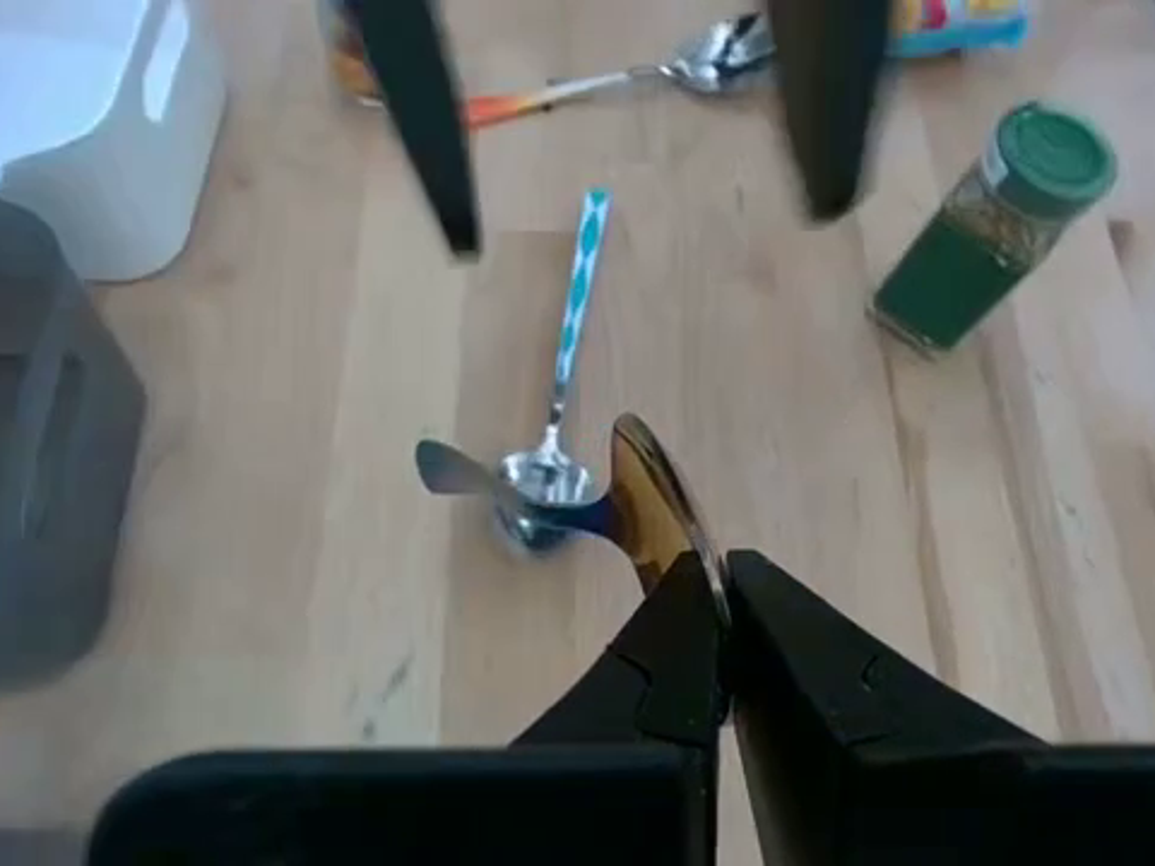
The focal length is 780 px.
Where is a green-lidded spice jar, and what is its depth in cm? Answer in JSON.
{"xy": [1043, 176], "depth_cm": 26.4}
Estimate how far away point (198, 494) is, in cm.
28.4
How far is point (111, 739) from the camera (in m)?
0.250
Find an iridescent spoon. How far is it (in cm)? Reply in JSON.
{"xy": [646, 518], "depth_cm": 12.4}
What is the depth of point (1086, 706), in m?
0.304
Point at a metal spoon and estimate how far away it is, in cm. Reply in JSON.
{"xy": [715, 61], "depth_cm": 38.9}
